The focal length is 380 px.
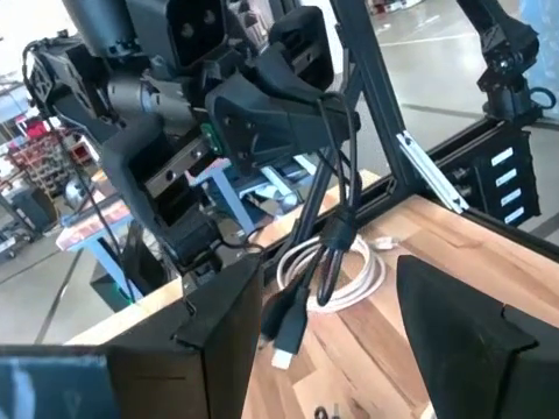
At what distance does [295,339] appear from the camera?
0.597ft

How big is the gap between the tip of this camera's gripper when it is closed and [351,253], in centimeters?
48.0

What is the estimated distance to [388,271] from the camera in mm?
505

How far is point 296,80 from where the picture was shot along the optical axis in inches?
9.09

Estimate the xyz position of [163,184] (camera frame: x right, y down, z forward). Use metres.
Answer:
(-0.064, -0.014, 0.214)

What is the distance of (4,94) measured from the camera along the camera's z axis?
430.1cm

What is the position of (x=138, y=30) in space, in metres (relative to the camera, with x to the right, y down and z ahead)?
(-0.088, -0.112, 0.240)

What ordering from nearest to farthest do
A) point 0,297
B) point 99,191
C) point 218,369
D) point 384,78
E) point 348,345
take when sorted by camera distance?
point 218,369
point 348,345
point 384,78
point 99,191
point 0,297

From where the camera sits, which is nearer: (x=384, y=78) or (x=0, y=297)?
(x=384, y=78)

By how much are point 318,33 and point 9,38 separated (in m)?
5.167

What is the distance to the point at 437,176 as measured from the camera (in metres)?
0.564

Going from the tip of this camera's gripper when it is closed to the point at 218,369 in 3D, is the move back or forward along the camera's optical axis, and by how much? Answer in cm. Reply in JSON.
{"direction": "back", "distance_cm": 4.1}

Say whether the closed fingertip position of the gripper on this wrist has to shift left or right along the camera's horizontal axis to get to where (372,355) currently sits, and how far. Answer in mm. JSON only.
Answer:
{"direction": "right", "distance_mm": 85}

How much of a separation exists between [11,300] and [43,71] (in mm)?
4091

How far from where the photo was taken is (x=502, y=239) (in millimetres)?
458

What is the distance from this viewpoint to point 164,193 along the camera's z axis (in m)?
0.225

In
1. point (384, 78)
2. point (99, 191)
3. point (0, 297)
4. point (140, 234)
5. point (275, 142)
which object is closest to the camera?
point (275, 142)

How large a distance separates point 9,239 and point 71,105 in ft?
16.911

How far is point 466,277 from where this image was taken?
433 millimetres

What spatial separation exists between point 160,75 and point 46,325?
132.01 inches

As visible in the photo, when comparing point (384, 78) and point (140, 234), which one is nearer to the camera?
point (384, 78)

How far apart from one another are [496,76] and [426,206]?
265mm

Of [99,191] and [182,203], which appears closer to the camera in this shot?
[182,203]

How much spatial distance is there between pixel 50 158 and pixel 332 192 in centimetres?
487.2

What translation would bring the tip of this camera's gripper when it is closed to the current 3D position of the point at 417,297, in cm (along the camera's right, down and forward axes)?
(1.7, 0.1, -2.0)

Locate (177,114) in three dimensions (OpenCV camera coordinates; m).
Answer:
(-0.067, -0.063, 0.253)

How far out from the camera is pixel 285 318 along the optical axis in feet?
0.600
